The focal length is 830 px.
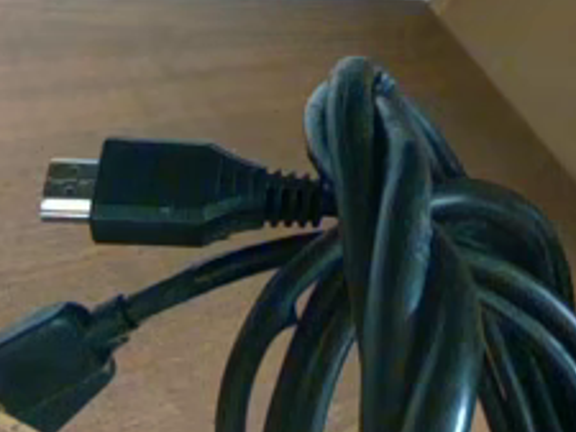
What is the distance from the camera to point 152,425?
1.574 feet

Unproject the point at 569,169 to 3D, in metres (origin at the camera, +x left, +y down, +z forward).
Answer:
(-0.323, -0.053, 0.920)

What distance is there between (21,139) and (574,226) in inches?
21.72

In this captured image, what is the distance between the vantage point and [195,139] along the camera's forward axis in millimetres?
651

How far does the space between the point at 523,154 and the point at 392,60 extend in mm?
178

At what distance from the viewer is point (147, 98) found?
25.69 inches

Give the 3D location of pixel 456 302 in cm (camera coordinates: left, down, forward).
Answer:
(-1.9, 1.0, 9.0)

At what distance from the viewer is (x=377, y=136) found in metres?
0.115

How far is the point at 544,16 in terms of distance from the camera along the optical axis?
3.029ft

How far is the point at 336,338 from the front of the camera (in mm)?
141

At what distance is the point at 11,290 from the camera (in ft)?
1.623

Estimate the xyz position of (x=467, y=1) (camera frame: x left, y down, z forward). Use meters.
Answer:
(-0.221, -0.264, 0.994)

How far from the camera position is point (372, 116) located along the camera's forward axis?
11.9 centimetres

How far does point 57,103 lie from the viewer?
605mm
